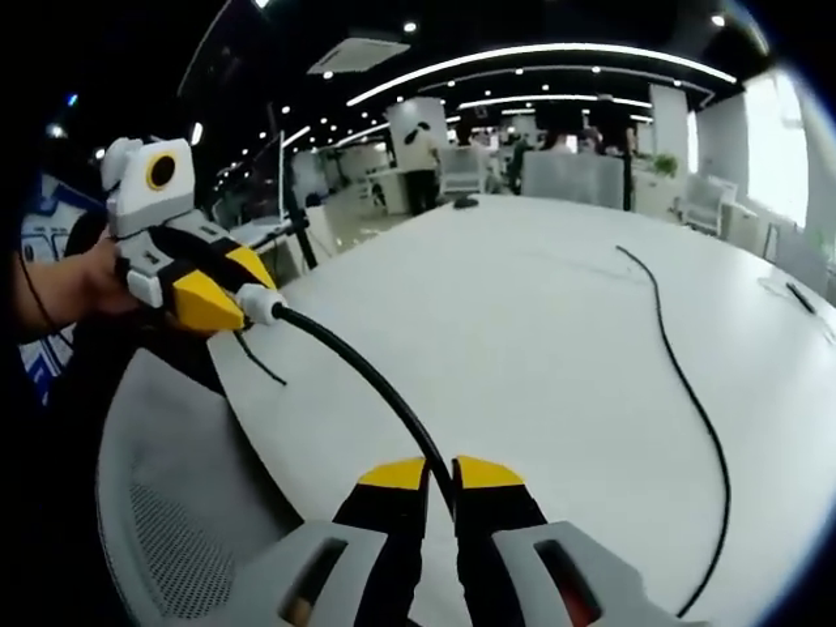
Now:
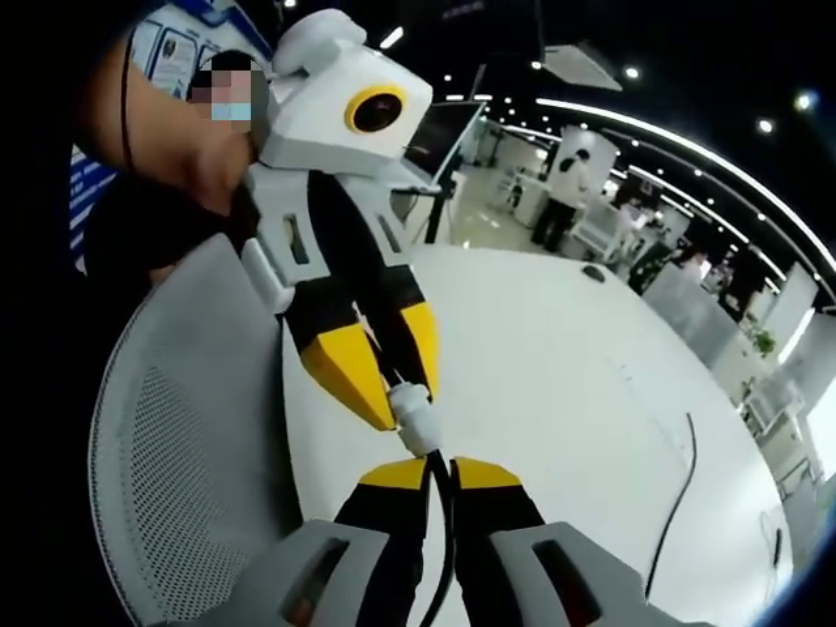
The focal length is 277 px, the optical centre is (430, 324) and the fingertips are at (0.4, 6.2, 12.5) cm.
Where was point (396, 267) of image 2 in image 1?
[217, 241]
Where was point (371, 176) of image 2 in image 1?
[186, 212]
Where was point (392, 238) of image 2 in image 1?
[212, 231]
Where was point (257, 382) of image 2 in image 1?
[223, 441]
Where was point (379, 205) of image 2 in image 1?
[199, 222]
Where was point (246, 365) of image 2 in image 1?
[209, 435]
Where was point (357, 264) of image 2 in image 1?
[192, 251]
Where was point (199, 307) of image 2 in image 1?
[149, 406]
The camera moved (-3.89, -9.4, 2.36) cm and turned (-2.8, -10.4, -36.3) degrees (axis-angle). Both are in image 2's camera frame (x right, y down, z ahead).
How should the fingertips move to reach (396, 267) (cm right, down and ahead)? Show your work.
In image 1: (217, 241)
Lens distortion: too large to triangulate
Estimated depth ~ 13.3 cm
Right of the camera = (x - centre x) * depth / focal length = (396 - 430) * 13.3 / 277 = -1.6 cm
Down from the camera = (y - centre y) * depth / focal length = (267 - 324) * 13.3 / 277 = -2.7 cm
Offset = (right, down, depth) - fingertips = (-1.6, -2.7, 13.3) - (0.4, 6.2, 12.5) = (-2.0, -8.9, 0.8) cm
Would the fingertips close on that exact spot? no
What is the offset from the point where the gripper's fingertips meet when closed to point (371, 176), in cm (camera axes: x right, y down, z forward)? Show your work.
In image 1: (186, 212)
Lens distortion: too large to triangulate
Estimated depth ~ 13.8 cm
Right of the camera ~ -3.3 cm
Down from the camera ~ -8.3 cm
Offset = (right, down, depth) - fingertips = (-3.3, -8.3, 13.8) - (0.4, 6.2, 12.5) = (-3.7, -14.5, 1.3) cm
Would the fingertips close on that exact spot? no
